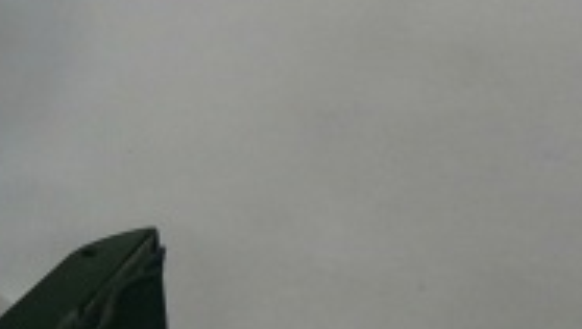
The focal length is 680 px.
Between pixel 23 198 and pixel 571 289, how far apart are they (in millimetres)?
145

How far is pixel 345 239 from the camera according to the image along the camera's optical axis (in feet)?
0.532

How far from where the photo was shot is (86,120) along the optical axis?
0.206 m

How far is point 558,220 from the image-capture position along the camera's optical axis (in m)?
0.150

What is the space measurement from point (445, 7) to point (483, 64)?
0.024 metres

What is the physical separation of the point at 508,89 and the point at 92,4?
0.138 meters

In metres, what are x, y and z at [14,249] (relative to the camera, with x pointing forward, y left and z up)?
(0.187, 0.072, -0.023)

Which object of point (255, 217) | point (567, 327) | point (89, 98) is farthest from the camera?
point (89, 98)

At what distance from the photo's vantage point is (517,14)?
18.7cm

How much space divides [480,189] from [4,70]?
15.4 centimetres

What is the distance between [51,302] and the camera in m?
0.079

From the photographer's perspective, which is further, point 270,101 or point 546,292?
point 270,101

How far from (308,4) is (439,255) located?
0.092 m

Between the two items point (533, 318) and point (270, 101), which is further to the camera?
point (270, 101)

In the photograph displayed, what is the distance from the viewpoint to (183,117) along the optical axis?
0.645ft

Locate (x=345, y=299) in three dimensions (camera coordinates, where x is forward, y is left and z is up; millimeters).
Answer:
(153, -13, -31)

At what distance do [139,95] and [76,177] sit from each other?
30mm

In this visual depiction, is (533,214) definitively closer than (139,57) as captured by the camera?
Yes

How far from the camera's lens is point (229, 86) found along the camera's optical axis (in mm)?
198

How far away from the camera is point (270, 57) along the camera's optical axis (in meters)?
0.201

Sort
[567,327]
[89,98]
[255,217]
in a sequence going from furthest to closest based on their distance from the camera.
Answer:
[89,98]
[255,217]
[567,327]

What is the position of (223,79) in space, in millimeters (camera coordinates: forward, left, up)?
(201, 18, 24)

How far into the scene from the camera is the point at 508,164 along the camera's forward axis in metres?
0.162
